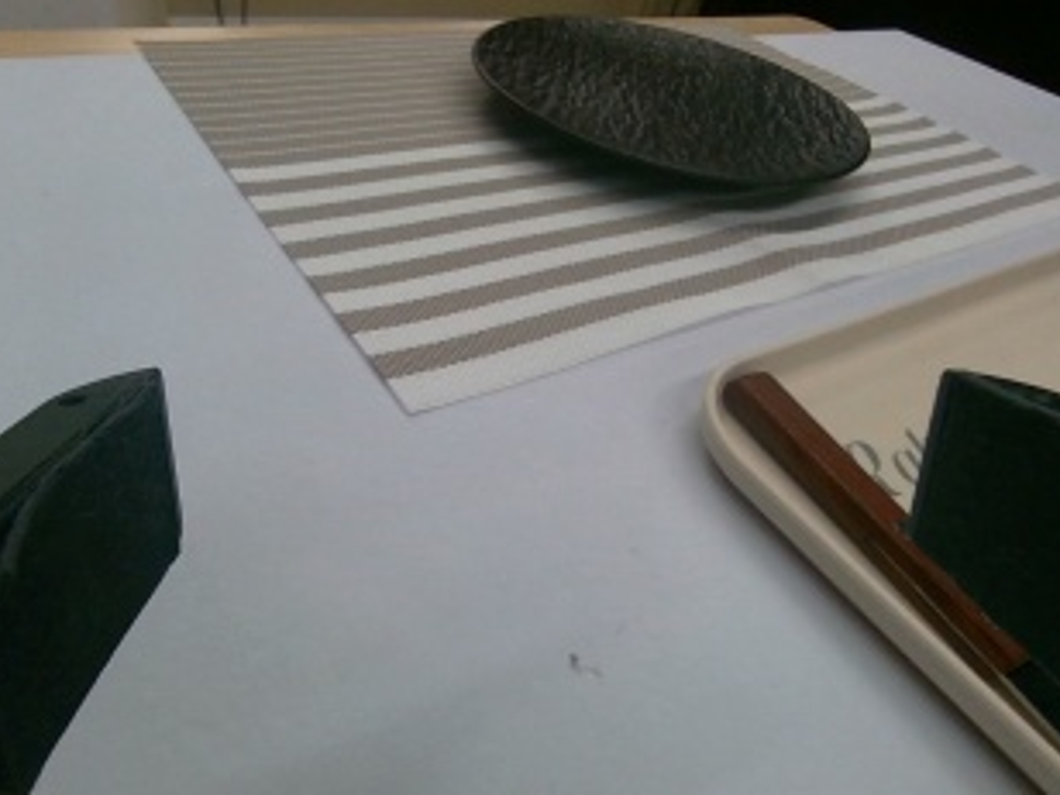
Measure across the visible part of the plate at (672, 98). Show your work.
True span ≈ 20.7 cm
Edge pixels: (475, 39), (866, 160)
Span in pixels = √((866 - 475)² + (160 - 39)²) = 409 px
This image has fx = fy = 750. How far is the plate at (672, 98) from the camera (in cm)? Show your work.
Distance = focal length × true span / span in pixels = 750 × 20.7 / 409 = 38.0 cm
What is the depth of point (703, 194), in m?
0.35
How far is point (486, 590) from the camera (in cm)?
17.5
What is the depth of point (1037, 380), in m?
0.27
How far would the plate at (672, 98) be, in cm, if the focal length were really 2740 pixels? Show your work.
Distance = focal length × true span / span in pixels = 2740 × 20.7 / 409 = 138.7 cm
